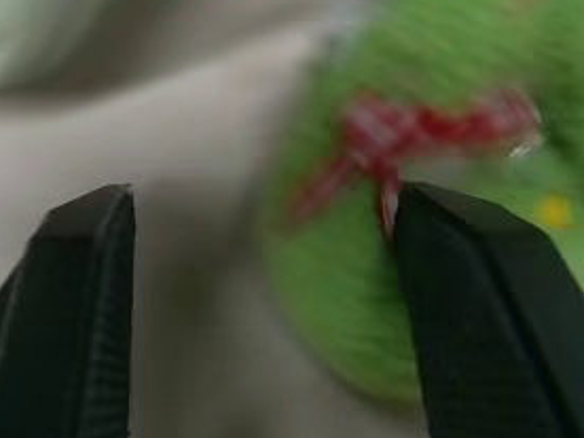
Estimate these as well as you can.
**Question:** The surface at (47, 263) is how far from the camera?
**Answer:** 8 cm

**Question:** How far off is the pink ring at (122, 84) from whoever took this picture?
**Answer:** I can't spot any pink ring.

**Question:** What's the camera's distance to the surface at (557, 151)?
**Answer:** 11 cm

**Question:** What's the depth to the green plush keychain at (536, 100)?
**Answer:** 10 cm

